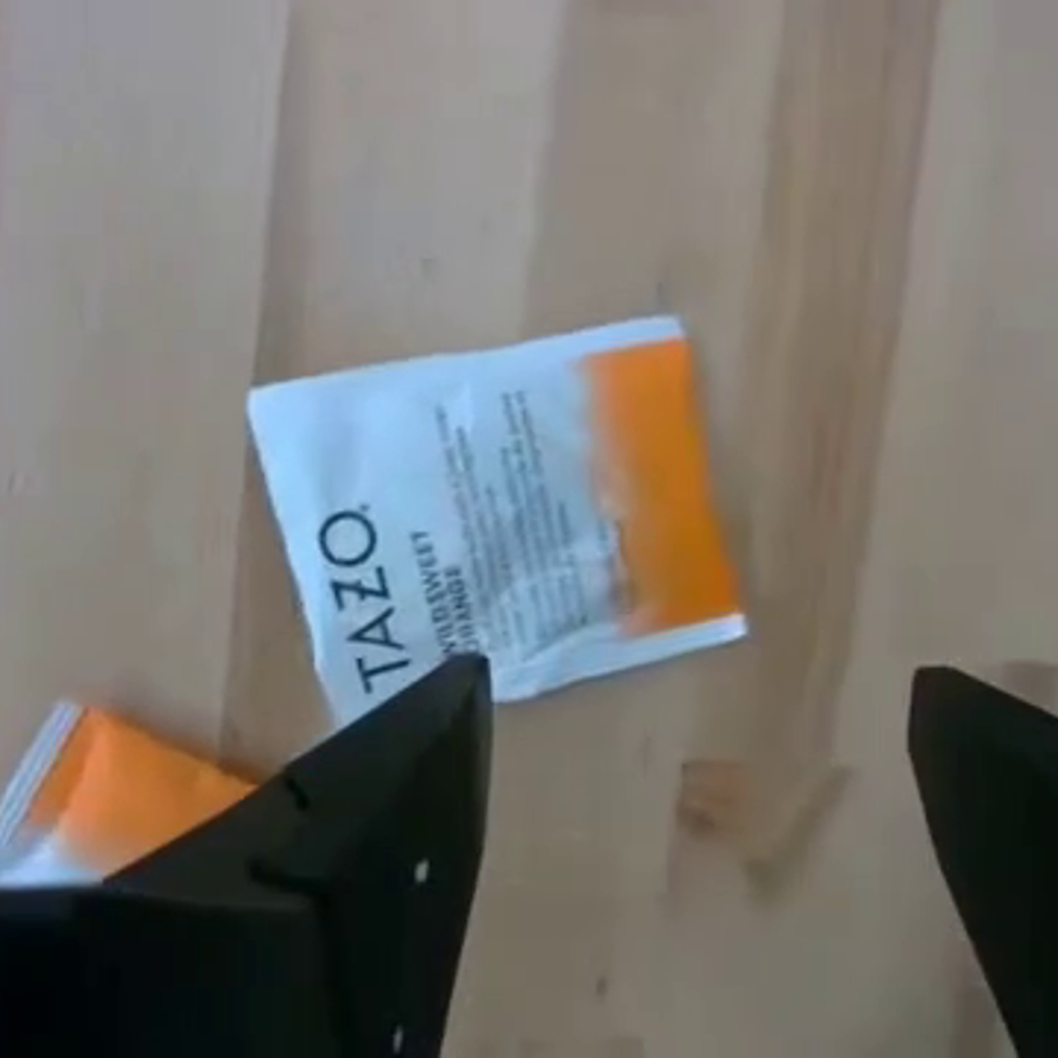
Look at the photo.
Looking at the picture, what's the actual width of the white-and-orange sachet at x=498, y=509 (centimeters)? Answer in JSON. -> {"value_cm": 8.5}
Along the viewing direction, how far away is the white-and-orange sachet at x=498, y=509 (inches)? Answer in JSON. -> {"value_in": 7.4}
